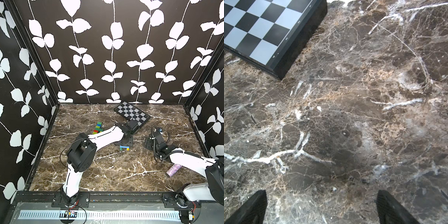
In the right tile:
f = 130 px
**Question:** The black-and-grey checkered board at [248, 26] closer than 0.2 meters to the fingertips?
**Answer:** no

